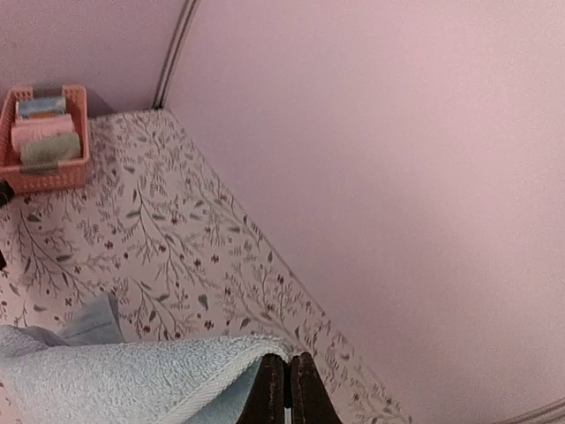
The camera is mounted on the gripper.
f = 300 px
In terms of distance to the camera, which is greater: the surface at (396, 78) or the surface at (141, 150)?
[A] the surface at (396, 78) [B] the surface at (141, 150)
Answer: B
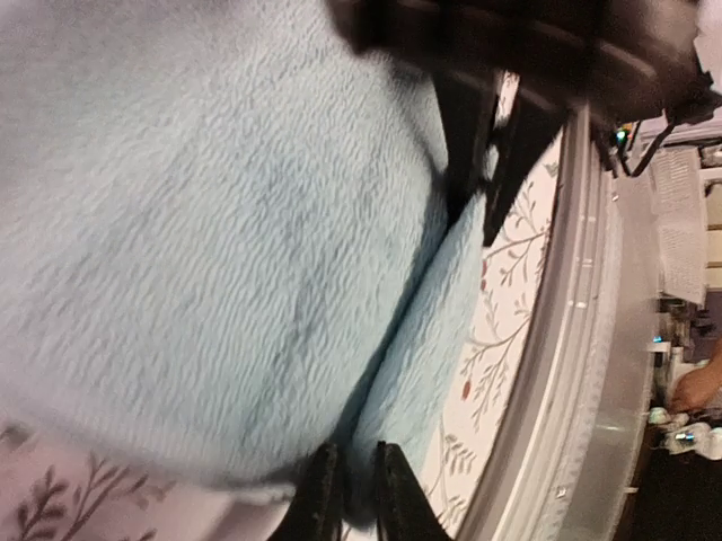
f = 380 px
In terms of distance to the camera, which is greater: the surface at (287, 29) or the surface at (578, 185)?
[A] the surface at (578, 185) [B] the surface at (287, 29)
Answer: A
